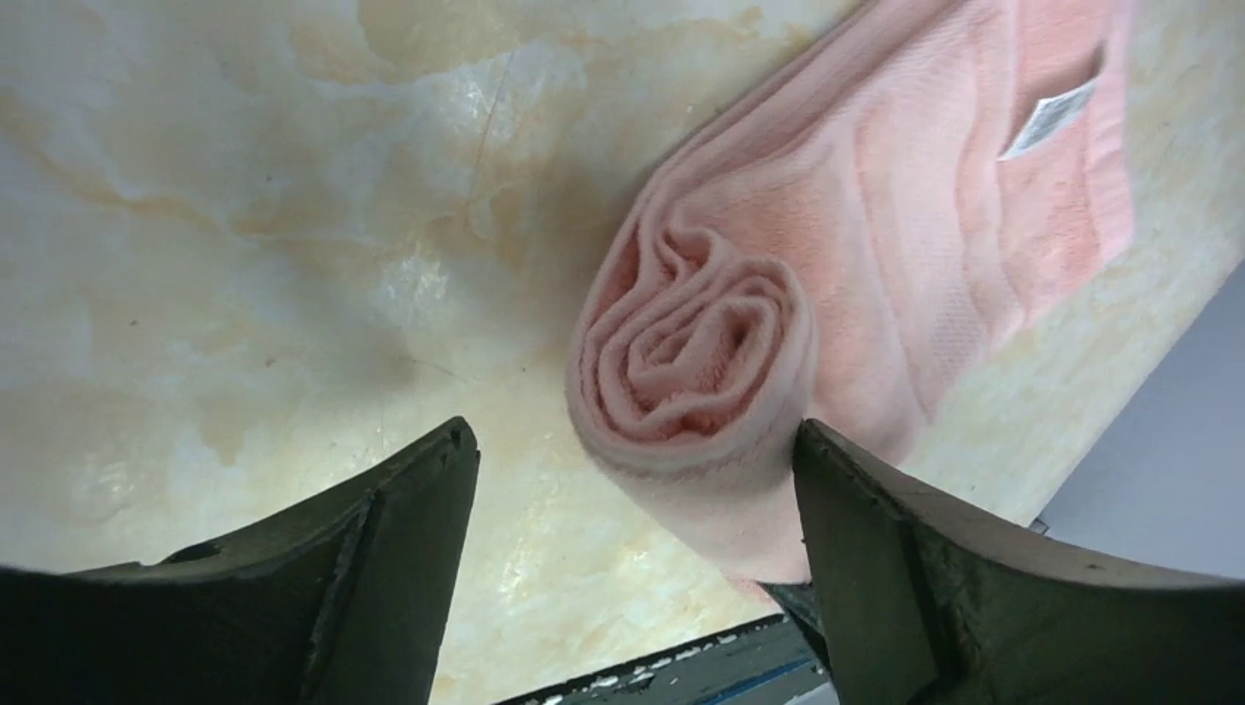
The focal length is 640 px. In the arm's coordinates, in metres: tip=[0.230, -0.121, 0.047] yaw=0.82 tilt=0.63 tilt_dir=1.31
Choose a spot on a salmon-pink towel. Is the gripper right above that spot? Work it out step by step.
Salmon-pink towel: at (893, 206)
Going straight down, the gripper lands at: (633, 434)
Error right in the picture ≈ 0.115 m
Error up in the picture ≈ 0.024 m
Picture right, in the arm's axes = (cos(yaw), sin(yaw)) = (cos(0.82), sin(0.82)) = (0.682, 0.731)
Picture up, in the arm's axes = (-sin(yaw), cos(yaw)) = (-0.731, 0.682)
Move = error right · picture right + error up · picture up = 0.115 · (0.682, 0.731) + 0.024 · (-0.731, 0.682) = (0.061, 0.100) m
New position = tip + move = (0.230, -0.121) + (0.061, 0.100) = (0.291, -0.021) m
Distance to move = √(0.061² + 0.100²) = 0.117 m
Lined up (within 0.02 m)? 0.117 ≥ 0.02, so no
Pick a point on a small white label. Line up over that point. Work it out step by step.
Small white label: at (1056, 110)
Going straight down, the gripper lands at: (633, 434)
Error right in the picture ≈ 0.199 m
Error up in the picture ≈ 0.045 m
Picture right, in the arm's axes = (cos(yaw), sin(yaw)) = (cos(0.82), sin(0.82)) = (0.682, 0.731)
Picture up, in the arm's axes = (-sin(yaw), cos(yaw)) = (-0.731, 0.682)
Move = error right · picture right + error up · picture up = 0.199 · (0.682, 0.731) + 0.045 · (-0.731, 0.682) = (0.103, 0.176) m
New position = tip + move = (0.230, -0.121) + (0.103, 0.176) = (0.333, 0.055) m
Distance to move = √(0.103² + 0.176²) = 0.204 m
Already lined up (within 0.02 m)? 0.204 ≥ 0.02, so no
